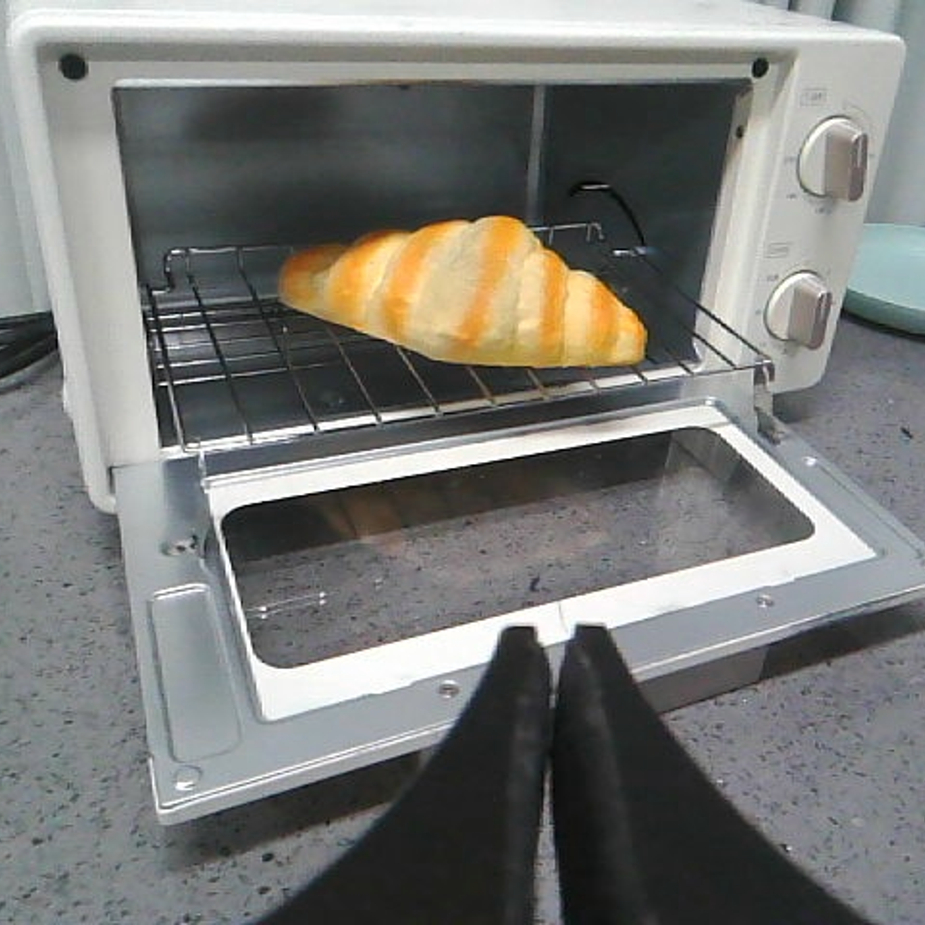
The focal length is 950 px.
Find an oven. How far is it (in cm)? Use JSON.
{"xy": [690, 530], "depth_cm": 43.3}
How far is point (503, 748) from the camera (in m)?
0.083
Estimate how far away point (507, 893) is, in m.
0.063
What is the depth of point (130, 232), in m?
0.324
